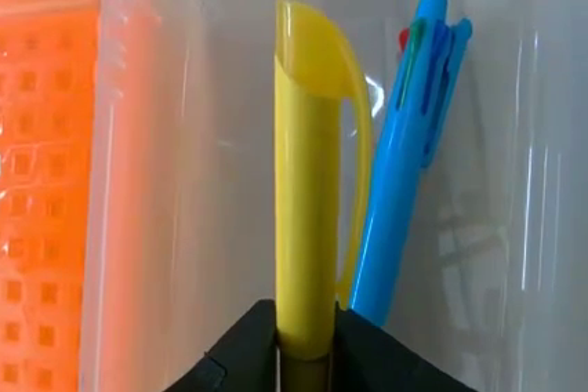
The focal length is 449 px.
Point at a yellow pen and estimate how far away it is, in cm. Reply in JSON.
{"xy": [305, 202], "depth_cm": 7.5}
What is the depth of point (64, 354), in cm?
17.6
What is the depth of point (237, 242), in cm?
15.9
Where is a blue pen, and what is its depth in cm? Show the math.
Pixel: (406, 175)
Edges: (377, 150), (428, 165)
Size in pixels = √((428 - 377)² + (165 - 150)²) = 53 px
True size ≈ 1.7 cm
Distance from the camera = focal length · true size / size in pixels = 449 · 1.7 / 53 = 14.4 cm
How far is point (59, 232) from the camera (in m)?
0.18
